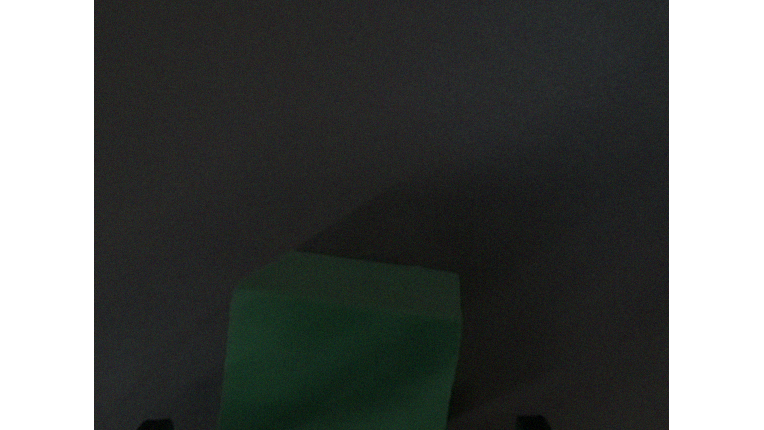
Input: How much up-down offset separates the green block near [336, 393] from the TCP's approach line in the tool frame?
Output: 1.5 cm up
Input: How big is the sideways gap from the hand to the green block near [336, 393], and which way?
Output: 0.2 cm left
